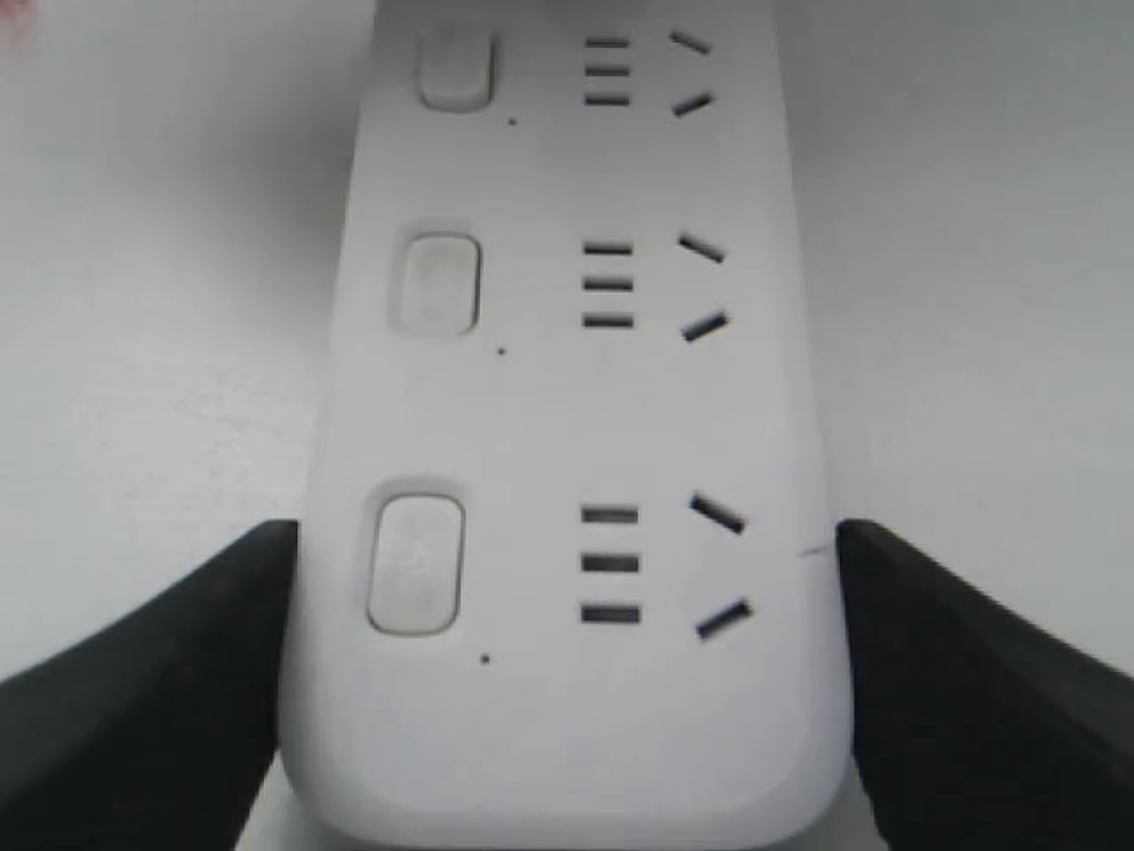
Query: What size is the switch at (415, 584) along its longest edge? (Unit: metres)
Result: 0.017
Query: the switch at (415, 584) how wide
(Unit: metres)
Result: 0.011
